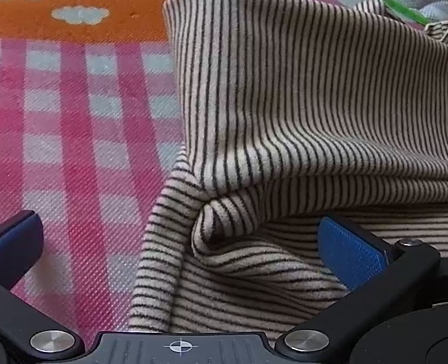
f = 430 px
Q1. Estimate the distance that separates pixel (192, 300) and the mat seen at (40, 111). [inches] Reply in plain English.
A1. From pixel (192, 300) to the mat seen at (40, 111) it is 4.0 in.

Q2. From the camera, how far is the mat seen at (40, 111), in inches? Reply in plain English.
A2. The range from the camera to the mat seen at (40, 111) is 6.9 in.

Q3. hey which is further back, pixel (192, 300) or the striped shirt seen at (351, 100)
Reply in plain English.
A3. Comparing the striped shirt seen at (351, 100) and pixel (192, 300), the more distant object is the striped shirt seen at (351, 100).

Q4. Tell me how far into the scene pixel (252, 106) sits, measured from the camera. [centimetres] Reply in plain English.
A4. Pixel (252, 106) sits 17.8 cm from the camera.

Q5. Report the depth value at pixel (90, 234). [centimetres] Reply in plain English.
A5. The estimated depth of pixel (90, 234) from the camera is 15.5 cm.

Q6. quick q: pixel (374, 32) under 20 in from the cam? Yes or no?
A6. Yes.

